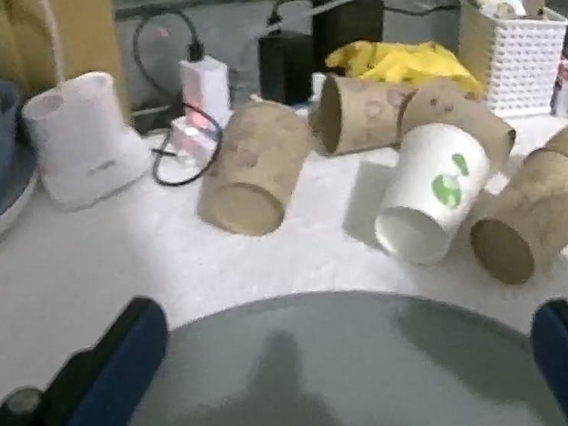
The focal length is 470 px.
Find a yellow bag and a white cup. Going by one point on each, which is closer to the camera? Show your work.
Yellow bag: at (367, 59), depth ≈ 46.2 cm
White cup: at (439, 180), depth ≈ 30.1 cm
Comparison: 30.1 < 46.2
Closer: white cup
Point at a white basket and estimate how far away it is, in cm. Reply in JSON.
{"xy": [511, 56], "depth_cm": 45.8}
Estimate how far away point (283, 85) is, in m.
0.430
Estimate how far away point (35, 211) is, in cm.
33.7
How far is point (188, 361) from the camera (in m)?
0.238
